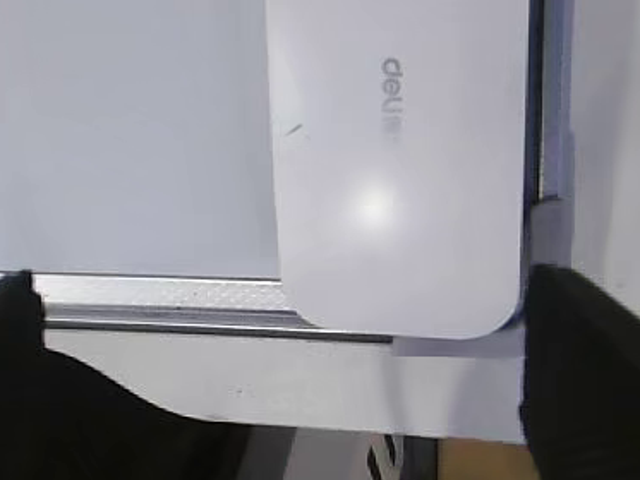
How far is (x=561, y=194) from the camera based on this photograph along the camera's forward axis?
0.23 m

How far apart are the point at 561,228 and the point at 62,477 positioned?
0.636 ft

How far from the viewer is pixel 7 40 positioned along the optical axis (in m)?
0.25

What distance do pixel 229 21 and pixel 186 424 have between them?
0.463 feet

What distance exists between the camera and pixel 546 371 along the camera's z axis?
0.12 meters

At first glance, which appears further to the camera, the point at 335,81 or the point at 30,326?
the point at 335,81

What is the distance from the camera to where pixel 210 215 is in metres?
0.26

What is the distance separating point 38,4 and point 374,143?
0.11m

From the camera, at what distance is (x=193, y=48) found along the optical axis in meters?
0.24

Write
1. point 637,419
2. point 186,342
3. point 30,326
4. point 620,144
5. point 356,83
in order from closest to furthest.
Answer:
point 637,419
point 30,326
point 356,83
point 620,144
point 186,342

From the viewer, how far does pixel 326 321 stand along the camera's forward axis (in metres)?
0.23

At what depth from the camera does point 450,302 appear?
0.22m

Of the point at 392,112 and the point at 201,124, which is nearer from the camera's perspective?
the point at 392,112

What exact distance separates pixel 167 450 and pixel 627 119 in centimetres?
18.6

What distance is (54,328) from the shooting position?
0.28 metres

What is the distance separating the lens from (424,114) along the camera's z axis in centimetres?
20.4

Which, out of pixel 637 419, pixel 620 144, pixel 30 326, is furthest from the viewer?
pixel 620 144

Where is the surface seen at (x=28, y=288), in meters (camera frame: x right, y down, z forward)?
(-0.039, 0.007, 0.114)

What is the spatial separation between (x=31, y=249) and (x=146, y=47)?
0.257 ft

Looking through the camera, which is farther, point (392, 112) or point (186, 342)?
point (186, 342)

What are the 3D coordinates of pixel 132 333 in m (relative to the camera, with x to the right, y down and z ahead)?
(-0.062, 0.031, 0.283)

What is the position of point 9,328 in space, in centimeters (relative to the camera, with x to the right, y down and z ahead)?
(-3.9, 1.1, 10.7)
